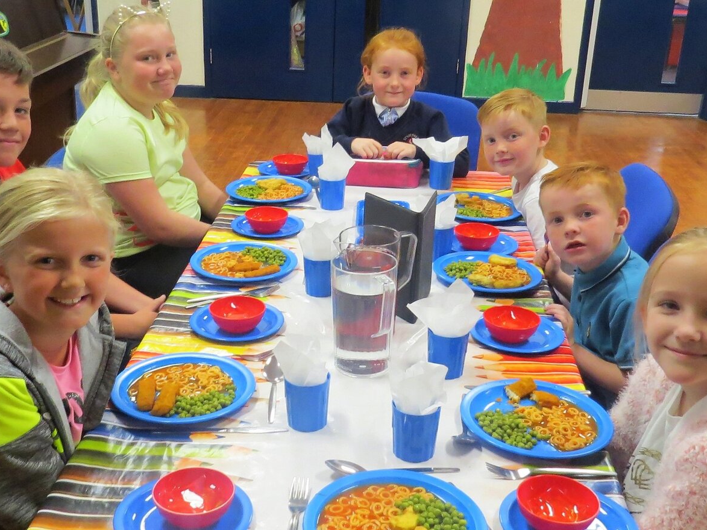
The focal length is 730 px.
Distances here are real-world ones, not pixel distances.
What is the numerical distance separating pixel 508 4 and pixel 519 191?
4021 mm

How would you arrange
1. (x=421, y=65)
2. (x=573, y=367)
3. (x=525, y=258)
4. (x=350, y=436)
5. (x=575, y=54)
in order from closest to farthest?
1. (x=350, y=436)
2. (x=573, y=367)
3. (x=525, y=258)
4. (x=421, y=65)
5. (x=575, y=54)

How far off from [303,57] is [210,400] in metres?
5.53

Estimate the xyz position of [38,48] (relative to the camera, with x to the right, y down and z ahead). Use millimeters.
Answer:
(-1599, -1101, 3698)

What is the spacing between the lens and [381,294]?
129cm

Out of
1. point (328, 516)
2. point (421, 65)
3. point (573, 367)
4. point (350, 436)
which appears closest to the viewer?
point (328, 516)

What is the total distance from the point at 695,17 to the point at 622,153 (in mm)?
1564

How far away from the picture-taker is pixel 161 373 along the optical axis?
1252mm

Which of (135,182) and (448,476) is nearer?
(448,476)

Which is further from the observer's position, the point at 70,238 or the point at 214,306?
the point at 214,306

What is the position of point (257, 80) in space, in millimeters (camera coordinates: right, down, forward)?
(-844, -1616, 6403)

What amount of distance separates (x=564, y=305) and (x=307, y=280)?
0.85 metres

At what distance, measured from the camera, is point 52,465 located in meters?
1.13

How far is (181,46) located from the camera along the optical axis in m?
6.32

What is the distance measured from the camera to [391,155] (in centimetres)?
240

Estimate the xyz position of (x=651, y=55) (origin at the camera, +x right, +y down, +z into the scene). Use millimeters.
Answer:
(2453, -1728, 6084)

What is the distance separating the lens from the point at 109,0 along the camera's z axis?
6133 millimetres

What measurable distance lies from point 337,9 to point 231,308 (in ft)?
16.9

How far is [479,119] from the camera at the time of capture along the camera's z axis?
8.13ft

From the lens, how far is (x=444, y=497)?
978mm

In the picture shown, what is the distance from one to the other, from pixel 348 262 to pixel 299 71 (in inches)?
207

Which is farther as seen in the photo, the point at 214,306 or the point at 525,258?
the point at 525,258

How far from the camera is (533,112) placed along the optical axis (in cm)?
233
